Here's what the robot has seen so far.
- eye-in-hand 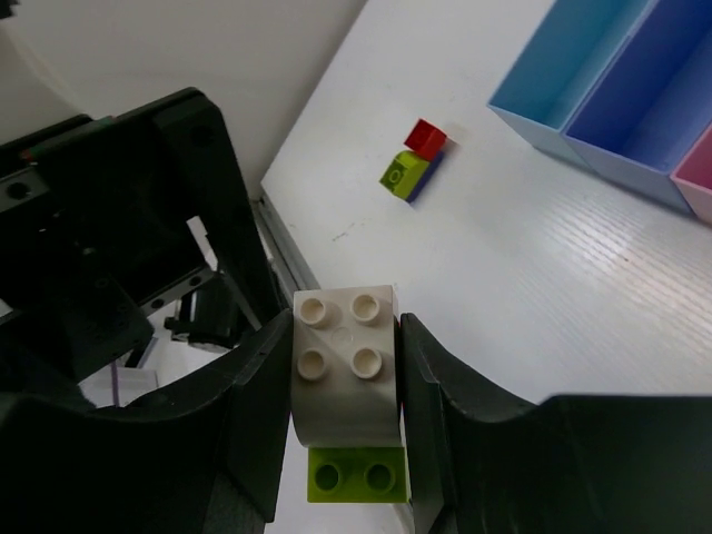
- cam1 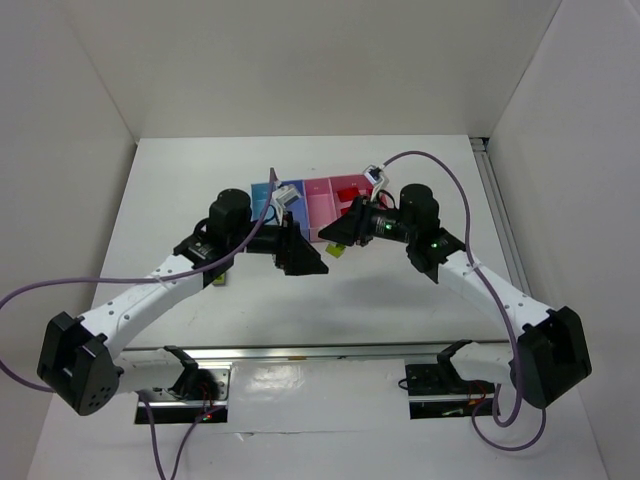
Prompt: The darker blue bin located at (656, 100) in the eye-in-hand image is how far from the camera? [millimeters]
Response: 315 mm

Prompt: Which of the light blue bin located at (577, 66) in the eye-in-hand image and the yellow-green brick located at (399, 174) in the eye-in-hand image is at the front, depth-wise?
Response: the light blue bin

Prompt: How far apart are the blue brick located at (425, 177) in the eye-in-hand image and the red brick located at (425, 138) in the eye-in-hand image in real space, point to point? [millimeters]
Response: 44 mm

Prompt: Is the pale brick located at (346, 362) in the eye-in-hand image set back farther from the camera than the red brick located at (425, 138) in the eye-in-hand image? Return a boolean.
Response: false

